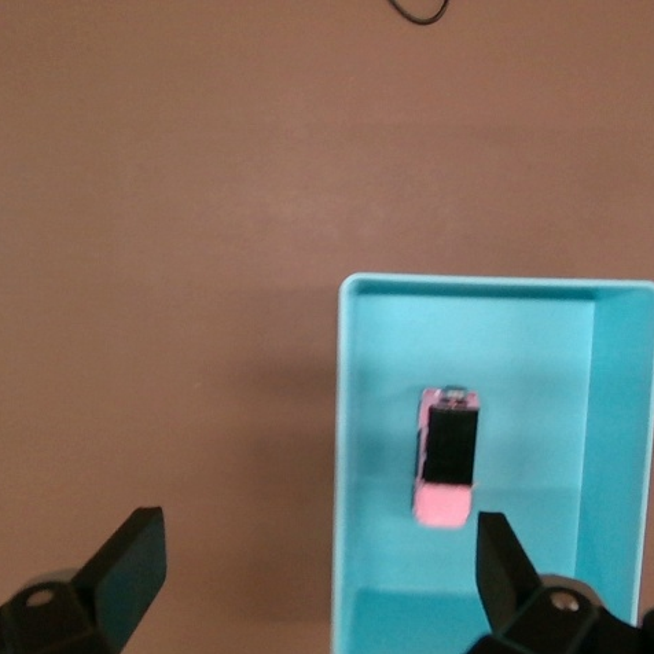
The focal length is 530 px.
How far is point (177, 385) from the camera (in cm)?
50.8
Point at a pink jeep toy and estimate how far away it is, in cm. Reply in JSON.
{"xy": [447, 454], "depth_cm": 45.6}
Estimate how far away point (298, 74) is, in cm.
47.9
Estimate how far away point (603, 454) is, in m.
0.469
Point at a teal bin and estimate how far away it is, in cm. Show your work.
Location: (495, 285)
Edge pixels: (336, 465), (650, 473)
Span in pixels = √((650 − 336)² + (473 − 465)²) = 314 px
True span ≈ 24.4 cm
Depth = focal length × true span ÷ span in pixels = 530 × 24.4 ÷ 314 = 41.2 cm
